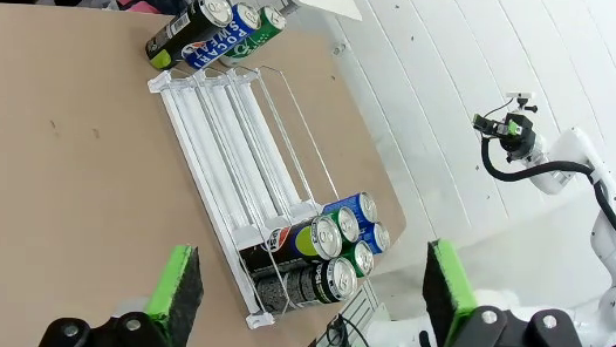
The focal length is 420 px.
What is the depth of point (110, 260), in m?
0.440
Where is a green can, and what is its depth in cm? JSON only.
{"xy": [272, 20], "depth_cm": 67.6}
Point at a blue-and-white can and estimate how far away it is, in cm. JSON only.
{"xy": [361, 203], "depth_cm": 62.2}
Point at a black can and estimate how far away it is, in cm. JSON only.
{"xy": [301, 244], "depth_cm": 50.4}
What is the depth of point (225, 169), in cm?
63.4
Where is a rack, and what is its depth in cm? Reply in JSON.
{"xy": [252, 197], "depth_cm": 65.1}
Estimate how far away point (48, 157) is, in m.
0.434
